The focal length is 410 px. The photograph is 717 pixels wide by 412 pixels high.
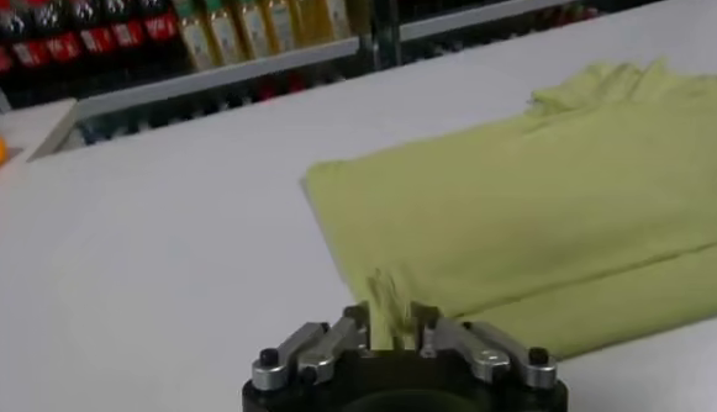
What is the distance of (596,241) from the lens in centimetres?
29.8

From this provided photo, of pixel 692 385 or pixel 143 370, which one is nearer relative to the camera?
pixel 692 385

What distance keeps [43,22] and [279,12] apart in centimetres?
51.2

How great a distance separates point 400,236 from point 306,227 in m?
0.086

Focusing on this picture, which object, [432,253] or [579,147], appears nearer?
[432,253]

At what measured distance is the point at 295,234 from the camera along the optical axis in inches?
14.06

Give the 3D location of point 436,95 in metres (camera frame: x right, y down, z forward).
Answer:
(0.105, -0.148, 0.549)

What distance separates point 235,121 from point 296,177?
19.2 cm

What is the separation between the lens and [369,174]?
0.409 meters

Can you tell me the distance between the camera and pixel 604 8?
4.794 feet

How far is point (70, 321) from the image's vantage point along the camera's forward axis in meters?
0.312

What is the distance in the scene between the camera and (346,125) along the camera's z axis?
0.514 m

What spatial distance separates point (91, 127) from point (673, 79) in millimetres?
1357

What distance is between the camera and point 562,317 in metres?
0.256

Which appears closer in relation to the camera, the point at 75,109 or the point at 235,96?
the point at 75,109

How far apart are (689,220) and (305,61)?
3.149ft

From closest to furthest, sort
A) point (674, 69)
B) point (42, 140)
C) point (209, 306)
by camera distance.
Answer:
point (209, 306) < point (674, 69) < point (42, 140)

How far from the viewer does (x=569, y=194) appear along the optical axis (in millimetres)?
343

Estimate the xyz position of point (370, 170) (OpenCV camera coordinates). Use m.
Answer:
(0.013, -0.035, 0.412)

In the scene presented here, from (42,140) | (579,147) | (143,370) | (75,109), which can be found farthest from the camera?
(75,109)

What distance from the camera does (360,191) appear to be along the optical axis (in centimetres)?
38.9

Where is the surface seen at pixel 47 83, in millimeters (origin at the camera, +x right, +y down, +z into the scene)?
(-728, -287, 964)

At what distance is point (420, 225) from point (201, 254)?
190 millimetres
